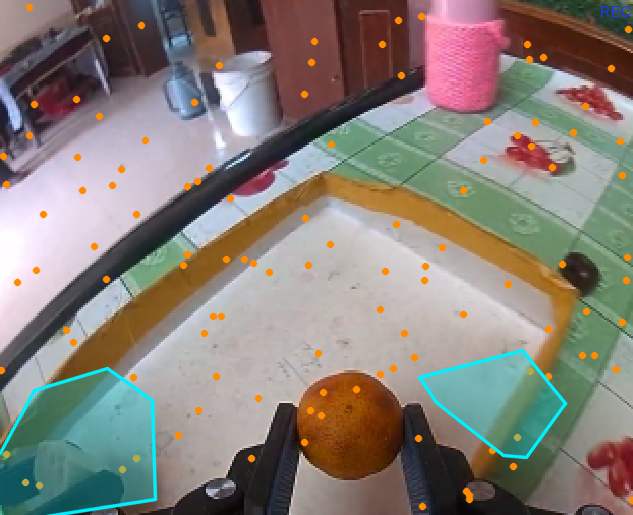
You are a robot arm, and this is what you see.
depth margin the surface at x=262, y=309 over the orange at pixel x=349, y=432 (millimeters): 140
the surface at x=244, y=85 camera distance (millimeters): 1673
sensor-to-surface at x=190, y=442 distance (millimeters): 184
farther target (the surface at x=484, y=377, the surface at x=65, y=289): surface at x=65, y=289
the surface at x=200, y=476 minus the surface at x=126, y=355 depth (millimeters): -42
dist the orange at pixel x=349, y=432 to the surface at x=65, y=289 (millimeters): 277
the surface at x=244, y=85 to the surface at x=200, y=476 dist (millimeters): 1778
